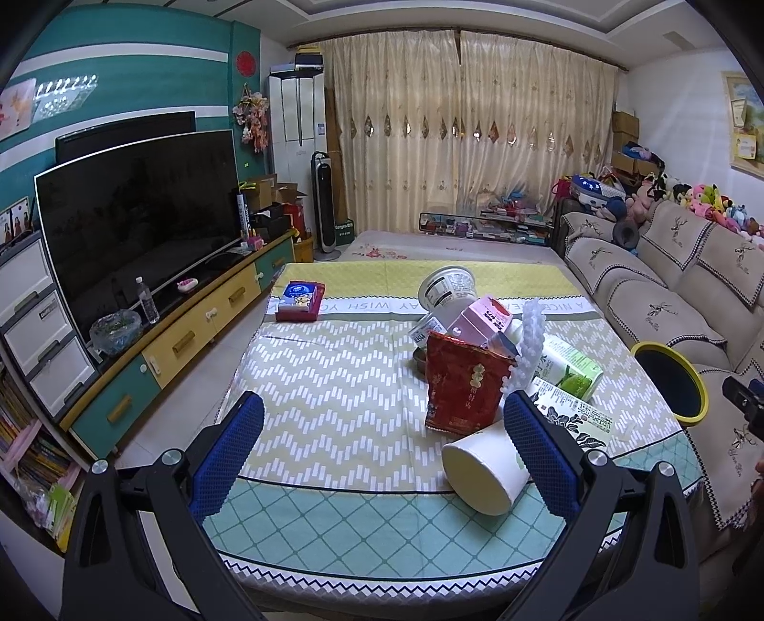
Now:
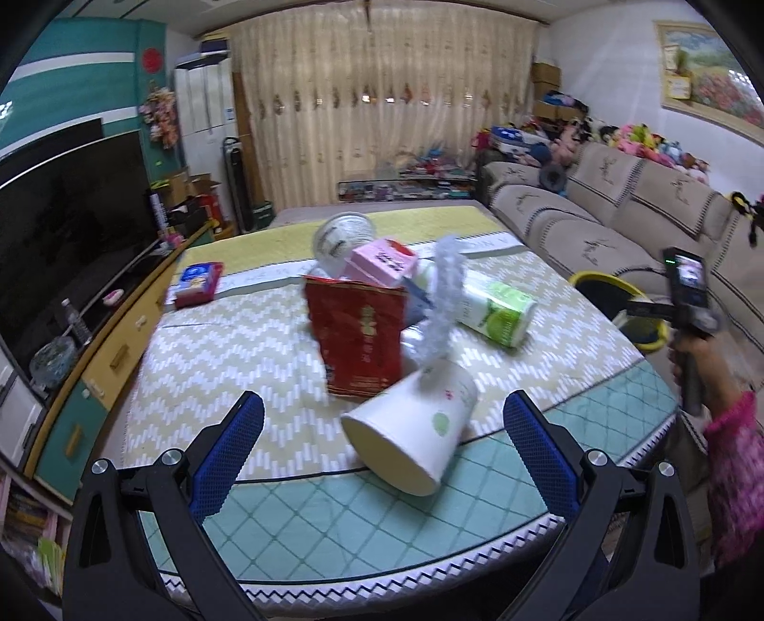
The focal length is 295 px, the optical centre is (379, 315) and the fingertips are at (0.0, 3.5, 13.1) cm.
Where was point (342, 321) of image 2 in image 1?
[456, 373]
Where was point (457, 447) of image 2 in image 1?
[523, 484]
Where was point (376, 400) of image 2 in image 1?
[470, 438]
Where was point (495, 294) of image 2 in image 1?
[572, 362]
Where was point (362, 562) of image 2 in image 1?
[434, 567]
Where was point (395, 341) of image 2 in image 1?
[494, 395]
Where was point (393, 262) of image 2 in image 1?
[496, 320]
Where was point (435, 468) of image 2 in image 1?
[514, 496]
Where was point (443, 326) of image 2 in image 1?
[522, 379]
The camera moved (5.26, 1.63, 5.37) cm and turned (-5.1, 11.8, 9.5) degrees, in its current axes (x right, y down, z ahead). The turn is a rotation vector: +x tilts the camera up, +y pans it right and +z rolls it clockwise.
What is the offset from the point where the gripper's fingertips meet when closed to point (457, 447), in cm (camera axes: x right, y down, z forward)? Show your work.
In image 1: (523, 484)
Lens distortion: too large to triangulate
Depth by eye ≈ 22.7 cm
Right of the camera ≈ 6.6 cm
Down from the camera ≈ 11.3 cm
From the fingertips = (right, down, depth) - fingertips = (6.6, 11.3, 22.7) - (0.0, 3.5, 13.1) = (6.6, 7.8, 9.6) cm
Between the fingers? no
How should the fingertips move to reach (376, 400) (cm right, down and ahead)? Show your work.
In image 1: (470, 438)
Lens distortion: too large to triangulate
Depth by eye ≈ 19.9 cm
Right of the camera ≈ -0.2 cm
Down from the camera ≈ 5.9 cm
From the fingertips = (right, down, depth) - fingertips = (-0.2, 5.9, 19.9) - (0.0, 3.5, 13.1) = (-0.2, 2.4, 6.8) cm
Between the fingers? no
